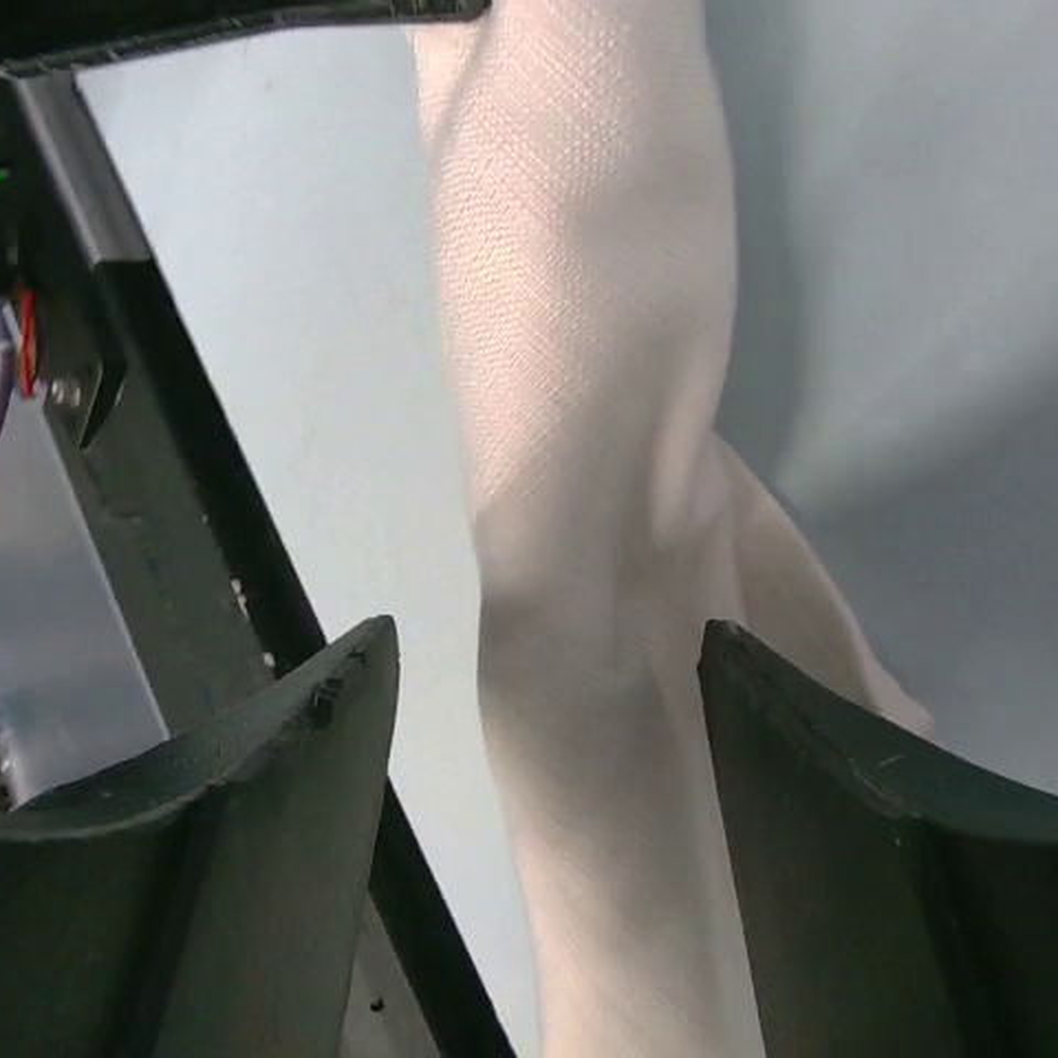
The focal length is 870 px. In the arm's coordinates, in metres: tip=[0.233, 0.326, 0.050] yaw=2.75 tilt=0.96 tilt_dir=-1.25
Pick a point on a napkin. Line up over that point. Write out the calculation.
Napkin: at (580, 444)
Where the gripper would land: (549, 632)
Gap right in the picture ≈ 0.014 m
Gap up in the picture ≈ 0.035 m
Picture right, in the arm's axes = (cos(yaw), sin(yaw)) = (cos(2.75), sin(2.75)) = (-0.924, 0.382)
Picture up, in the arm's axes = (-sin(yaw), cos(yaw)) = (-0.382, -0.924)
Move = gap right · picture right + gap up · picture up = 0.014 · (-0.924, 0.382) + 0.035 · (-0.382, -0.924) = (-0.026, -0.027) m
New position = tip + move = (0.233, 0.326) + (-0.026, -0.027) = (0.207, 0.299) m
Distance to move = √((-0.026)² + (-0.027)²) = 0.037 m
Lined up already (within 0.02 m)? 0.037 ≥ 0.02, so no
